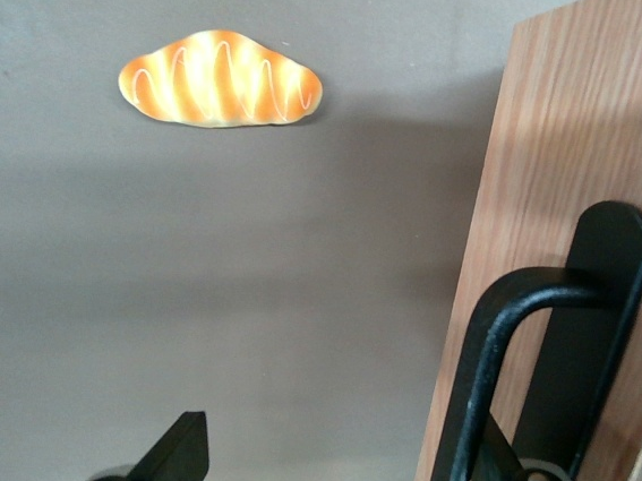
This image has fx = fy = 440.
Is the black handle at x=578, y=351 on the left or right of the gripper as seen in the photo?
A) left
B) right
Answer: B)
